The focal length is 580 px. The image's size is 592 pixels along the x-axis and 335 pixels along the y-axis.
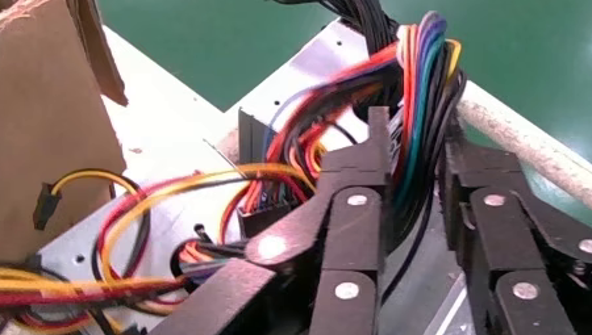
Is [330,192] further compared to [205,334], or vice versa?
[330,192]

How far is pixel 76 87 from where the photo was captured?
288 mm

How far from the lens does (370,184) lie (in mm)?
118

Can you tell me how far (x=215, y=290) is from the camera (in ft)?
0.306

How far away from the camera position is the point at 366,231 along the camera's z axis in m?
0.101

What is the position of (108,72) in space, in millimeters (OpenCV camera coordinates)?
(-96, -50, 312)

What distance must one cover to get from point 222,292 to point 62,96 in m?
0.220

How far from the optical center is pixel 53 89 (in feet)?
0.910

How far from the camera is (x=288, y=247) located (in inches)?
3.99

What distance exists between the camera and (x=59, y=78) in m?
0.277

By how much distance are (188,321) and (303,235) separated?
2.6cm

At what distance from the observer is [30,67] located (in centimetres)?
26.2

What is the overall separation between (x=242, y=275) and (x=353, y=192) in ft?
0.095

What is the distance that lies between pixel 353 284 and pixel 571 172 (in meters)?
0.350

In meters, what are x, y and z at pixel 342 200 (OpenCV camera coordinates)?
(0.009, 0.006, 0.111)
